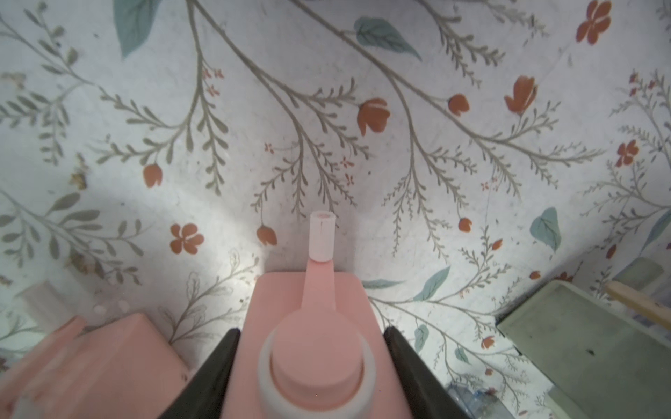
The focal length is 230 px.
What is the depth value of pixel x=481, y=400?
Pixel x=481, y=400 sits about 17.7 cm away.
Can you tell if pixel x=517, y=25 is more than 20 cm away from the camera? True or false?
false
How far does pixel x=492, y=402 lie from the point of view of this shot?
Roughly 18.1 cm from the viewpoint.
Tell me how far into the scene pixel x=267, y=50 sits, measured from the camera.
Estimated at 9.5 cm.
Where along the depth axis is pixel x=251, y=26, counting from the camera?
Maybe 9.2 cm.
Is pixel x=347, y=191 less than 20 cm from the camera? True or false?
true
